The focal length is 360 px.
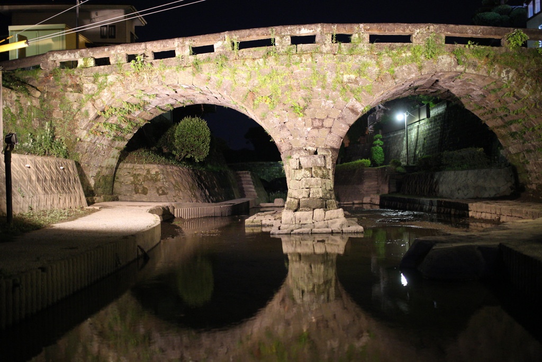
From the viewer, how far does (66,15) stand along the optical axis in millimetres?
21391

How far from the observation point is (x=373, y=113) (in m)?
38.8

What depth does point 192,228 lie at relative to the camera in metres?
9.85

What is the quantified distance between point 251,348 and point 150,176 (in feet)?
38.7

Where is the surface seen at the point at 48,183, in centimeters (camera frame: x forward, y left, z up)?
(893, 560, -7)

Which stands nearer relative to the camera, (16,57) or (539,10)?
(16,57)

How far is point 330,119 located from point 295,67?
5.36 feet

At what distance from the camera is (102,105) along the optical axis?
35.4 feet

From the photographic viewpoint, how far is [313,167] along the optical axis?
903 cm

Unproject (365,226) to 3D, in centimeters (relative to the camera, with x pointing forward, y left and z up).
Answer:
(996, -265, -128)

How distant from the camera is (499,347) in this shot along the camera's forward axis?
2.99 m

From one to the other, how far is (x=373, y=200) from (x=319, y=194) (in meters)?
12.8

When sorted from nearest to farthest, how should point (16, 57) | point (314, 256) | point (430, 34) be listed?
point (314, 256) → point (430, 34) → point (16, 57)

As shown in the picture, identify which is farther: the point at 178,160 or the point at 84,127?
the point at 178,160

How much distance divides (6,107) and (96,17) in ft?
46.4

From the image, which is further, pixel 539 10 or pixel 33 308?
pixel 539 10

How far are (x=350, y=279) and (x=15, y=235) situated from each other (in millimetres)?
5361

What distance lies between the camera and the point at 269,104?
371 inches

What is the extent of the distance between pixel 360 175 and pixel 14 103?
60.0 feet

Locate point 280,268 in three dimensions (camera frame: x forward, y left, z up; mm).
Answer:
(5543, -153, -1372)

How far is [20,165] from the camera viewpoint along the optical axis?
320 inches

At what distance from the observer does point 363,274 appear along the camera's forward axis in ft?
17.0

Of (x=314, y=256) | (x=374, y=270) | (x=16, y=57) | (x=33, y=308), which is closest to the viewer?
(x=33, y=308)
